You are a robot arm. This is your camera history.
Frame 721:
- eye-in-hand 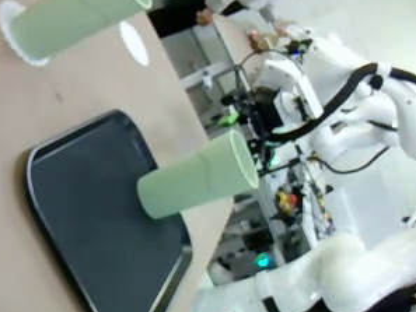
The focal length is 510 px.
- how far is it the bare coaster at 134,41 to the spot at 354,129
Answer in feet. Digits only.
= 5.1
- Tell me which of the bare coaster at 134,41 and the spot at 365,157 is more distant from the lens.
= spot at 365,157
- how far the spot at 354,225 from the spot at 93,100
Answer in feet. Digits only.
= 6.9
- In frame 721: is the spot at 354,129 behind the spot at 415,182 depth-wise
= no
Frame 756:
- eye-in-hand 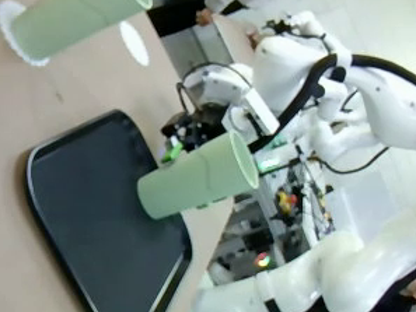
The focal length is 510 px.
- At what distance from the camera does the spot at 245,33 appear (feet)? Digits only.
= 9.7
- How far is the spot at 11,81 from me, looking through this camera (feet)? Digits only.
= 1.8
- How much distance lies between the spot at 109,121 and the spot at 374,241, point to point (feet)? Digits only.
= 1.9
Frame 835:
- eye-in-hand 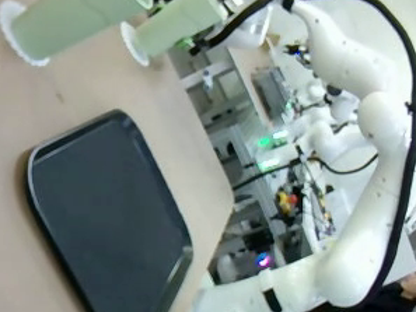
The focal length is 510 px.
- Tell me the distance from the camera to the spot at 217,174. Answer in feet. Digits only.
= 3.8
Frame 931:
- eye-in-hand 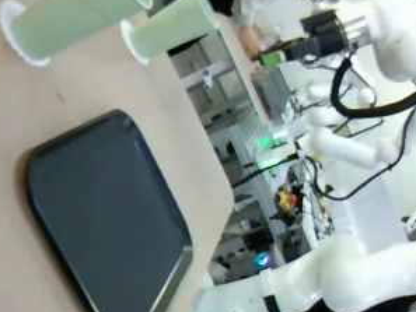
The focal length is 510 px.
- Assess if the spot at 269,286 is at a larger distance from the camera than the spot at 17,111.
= yes
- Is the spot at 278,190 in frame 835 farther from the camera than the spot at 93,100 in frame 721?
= yes
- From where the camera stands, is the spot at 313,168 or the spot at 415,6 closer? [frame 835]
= spot at 313,168
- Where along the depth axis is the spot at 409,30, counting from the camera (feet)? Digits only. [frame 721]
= 15.2
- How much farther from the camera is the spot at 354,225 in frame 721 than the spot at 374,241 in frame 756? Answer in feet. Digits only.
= 5.2
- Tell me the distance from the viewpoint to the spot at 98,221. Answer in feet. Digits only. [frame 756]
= 2.0
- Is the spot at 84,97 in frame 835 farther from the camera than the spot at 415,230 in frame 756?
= no
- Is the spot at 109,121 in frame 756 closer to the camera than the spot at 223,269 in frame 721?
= yes
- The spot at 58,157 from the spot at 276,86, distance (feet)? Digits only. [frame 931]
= 7.0
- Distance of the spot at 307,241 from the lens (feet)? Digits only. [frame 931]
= 8.3
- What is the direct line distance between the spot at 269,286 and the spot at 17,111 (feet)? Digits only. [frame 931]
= 2.3
